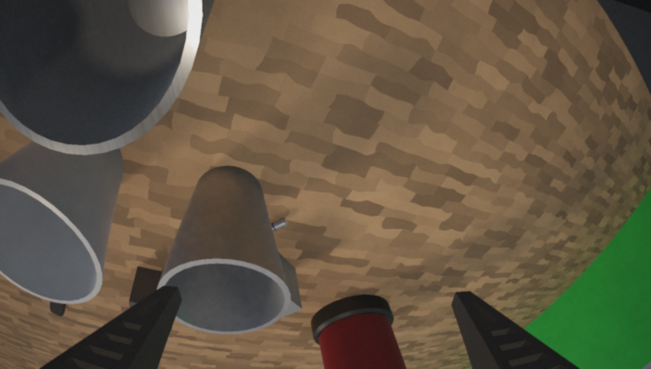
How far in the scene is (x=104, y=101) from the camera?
0.282 feet

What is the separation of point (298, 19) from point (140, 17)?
8.4cm

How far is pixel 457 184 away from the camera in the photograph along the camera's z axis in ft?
0.808

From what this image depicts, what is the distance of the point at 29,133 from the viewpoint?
0.062 m

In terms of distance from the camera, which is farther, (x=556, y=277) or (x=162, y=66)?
(x=556, y=277)

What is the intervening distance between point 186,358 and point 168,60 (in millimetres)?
376

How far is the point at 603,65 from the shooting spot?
0.201 meters

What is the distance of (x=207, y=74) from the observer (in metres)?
0.161

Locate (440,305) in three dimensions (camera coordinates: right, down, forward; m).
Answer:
(0.144, 0.152, 0.368)

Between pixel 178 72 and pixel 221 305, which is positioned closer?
pixel 178 72

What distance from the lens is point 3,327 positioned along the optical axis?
262 millimetres

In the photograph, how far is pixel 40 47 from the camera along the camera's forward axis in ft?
0.228

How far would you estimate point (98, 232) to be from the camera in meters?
0.123

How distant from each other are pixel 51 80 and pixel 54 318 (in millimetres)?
355

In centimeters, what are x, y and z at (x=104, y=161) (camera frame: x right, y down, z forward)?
(-12.1, -1.2, 14.8)

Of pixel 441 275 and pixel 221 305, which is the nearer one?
pixel 221 305

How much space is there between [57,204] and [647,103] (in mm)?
529
